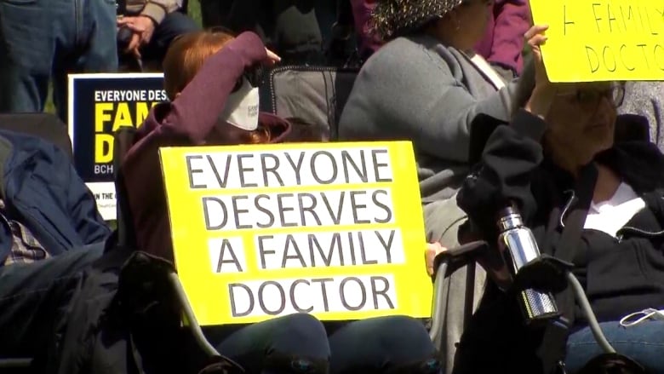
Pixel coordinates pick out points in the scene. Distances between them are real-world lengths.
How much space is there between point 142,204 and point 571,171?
4.19 feet

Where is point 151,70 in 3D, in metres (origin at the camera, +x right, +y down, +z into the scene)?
(-0.87, -0.57, 17.48)

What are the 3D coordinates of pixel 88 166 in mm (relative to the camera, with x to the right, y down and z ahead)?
(-1033, -87, 15344)

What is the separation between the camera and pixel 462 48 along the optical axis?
12.2 meters

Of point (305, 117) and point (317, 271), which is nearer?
point (317, 271)

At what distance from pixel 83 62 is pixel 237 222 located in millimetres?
5697

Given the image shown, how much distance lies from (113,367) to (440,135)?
236 cm

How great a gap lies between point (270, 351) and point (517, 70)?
163 inches

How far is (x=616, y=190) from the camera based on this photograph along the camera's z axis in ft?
35.0

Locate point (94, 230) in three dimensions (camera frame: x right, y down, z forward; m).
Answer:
(-0.77, 0.14, 11.75)

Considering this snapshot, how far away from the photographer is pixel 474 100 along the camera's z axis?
460 inches

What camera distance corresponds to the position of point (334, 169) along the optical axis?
10.4 m

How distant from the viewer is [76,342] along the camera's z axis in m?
9.66

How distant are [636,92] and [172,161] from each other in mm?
3147

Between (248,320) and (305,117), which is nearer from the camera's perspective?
(248,320)

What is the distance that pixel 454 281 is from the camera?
10945 millimetres

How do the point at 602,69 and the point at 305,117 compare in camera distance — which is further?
the point at 305,117

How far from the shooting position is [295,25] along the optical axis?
1680cm

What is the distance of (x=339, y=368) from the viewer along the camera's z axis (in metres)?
9.96

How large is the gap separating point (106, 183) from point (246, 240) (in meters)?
5.26

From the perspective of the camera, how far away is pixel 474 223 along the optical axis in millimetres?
10219
